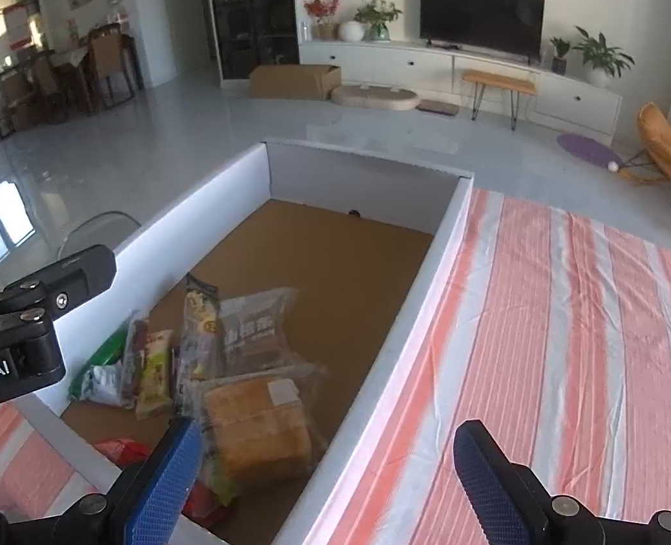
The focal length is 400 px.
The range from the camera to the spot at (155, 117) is 2.831 m.
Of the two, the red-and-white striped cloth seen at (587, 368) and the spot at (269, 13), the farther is the spot at (269, 13).
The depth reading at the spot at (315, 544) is 0.212 m.
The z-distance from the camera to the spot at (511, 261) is 0.484 m.
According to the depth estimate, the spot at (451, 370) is 0.362 m from the camera.
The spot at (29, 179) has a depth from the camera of 2.319 m.
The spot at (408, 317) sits 0.283 m from the camera.
